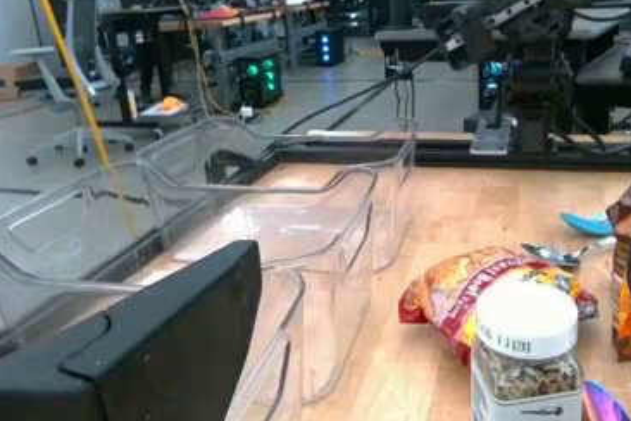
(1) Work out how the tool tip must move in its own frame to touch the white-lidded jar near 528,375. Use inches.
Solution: Right: 1.9in; down: 4.5in; forward: 3.8in.
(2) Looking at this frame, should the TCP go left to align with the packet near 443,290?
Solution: No.
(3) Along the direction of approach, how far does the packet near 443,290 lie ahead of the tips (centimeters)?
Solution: Roughly 25.5cm.
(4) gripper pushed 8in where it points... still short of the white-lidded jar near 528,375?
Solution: No.
